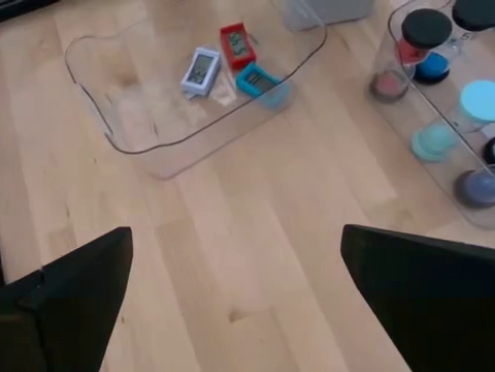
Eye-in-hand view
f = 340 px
If the camera had to face the cyan disc seen at (485, 101) squarely, which way would it rotate, right or left?
right

If the white tag seen at (200, 67) were turned to face away from the cyan disc seen at (485, 101), which way would it face in the image, left or right?
left

